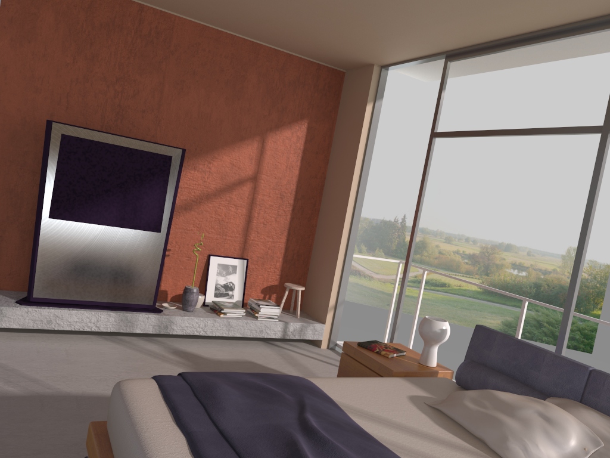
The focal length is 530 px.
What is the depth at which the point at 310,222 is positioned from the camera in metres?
6.25

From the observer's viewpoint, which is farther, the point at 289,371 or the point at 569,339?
the point at 569,339

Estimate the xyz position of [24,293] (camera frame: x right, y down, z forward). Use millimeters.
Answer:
(-2570, 593, 4844)

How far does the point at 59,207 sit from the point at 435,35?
3.54 m

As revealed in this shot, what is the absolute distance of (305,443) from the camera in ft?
7.03

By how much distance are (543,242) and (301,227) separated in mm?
17919

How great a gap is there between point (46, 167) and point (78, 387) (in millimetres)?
1918

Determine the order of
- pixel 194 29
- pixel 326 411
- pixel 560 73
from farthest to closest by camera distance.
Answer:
1. pixel 560 73
2. pixel 194 29
3. pixel 326 411

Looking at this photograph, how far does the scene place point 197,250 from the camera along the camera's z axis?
17.5ft

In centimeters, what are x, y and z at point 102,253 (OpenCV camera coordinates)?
(-183, 22, 475)

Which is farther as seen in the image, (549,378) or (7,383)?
(7,383)

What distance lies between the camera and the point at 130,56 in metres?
5.07

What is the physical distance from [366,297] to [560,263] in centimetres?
791

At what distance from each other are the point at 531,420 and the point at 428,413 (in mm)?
525

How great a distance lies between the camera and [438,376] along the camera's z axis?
12.3 ft

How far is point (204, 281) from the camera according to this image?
5725 mm

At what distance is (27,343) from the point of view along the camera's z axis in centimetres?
437

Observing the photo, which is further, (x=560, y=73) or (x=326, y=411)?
(x=560, y=73)

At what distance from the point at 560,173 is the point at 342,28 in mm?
19105

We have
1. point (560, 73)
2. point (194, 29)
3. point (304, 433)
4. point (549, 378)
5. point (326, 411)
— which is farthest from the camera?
point (560, 73)

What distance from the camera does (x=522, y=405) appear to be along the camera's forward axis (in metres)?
2.65

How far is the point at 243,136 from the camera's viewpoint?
5715mm

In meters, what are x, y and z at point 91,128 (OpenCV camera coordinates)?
(-2.02, -0.95, 5.00)
